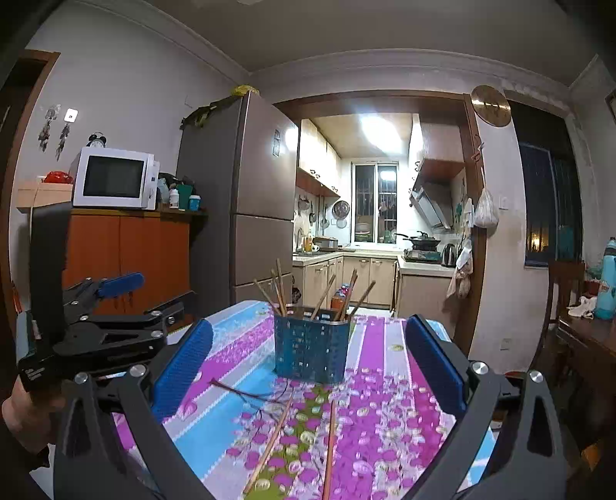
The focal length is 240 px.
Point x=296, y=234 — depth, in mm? about 3090 mm
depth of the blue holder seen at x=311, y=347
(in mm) about 411 mm
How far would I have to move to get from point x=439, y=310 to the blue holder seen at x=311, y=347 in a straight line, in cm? about 160.3 cm
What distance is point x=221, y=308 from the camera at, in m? about 1.152 m
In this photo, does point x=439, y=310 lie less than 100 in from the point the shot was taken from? yes
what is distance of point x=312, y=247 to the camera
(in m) about 3.342 m
